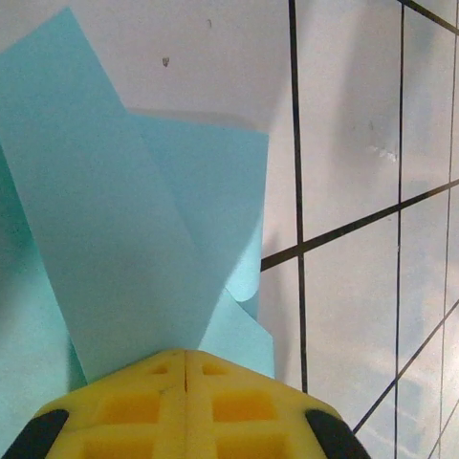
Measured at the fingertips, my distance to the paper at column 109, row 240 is 1.5 in.
